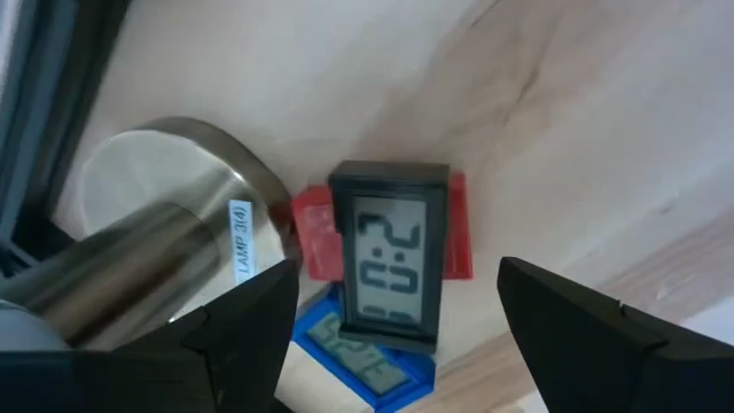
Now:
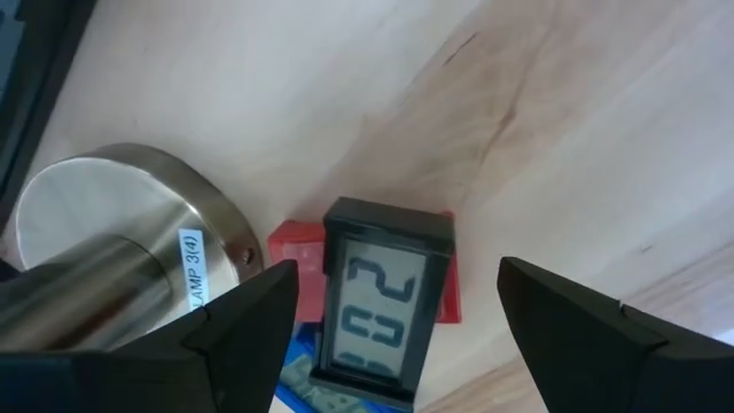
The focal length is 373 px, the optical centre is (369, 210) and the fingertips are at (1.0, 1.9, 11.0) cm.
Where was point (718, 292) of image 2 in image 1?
out of view
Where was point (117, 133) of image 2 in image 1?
[165, 107]
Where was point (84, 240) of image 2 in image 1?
[141, 207]
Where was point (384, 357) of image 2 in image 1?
[404, 305]
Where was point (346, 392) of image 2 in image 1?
[374, 342]
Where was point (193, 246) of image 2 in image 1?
[242, 216]
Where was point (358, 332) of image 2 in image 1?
[376, 284]
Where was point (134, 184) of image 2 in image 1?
[183, 153]
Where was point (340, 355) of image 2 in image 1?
[363, 308]
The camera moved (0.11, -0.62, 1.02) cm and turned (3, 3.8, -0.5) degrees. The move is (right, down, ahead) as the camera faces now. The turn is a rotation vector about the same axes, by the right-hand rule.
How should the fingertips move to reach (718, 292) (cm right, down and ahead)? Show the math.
Match in image 1: out of view, so can't triangulate
Depth: about 12.1 cm
Right of the camera: about 11.5 cm
Down from the camera: about 2.7 cm
Offset = (right, down, depth) - fingertips = (11.5, 2.7, 12.1) - (1.0, 1.9, 11.0) = (10.5, 0.8, 1.1) cm
Is that point where the fingertips would close? no
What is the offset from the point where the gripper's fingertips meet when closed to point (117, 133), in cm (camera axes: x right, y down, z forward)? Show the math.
Match in image 1: (165, 107)
Lens distortion: small, but the parallax is too slight for a reliable depth
Depth: about 14.4 cm
Right of the camera: about -9.9 cm
Down from the camera: about -3.0 cm
Offset = (right, down, depth) - fingertips = (-9.9, -3.0, 14.4) - (1.0, 1.9, 11.0) = (-10.9, -4.9, 3.4) cm
Is that point where the fingertips would close? no
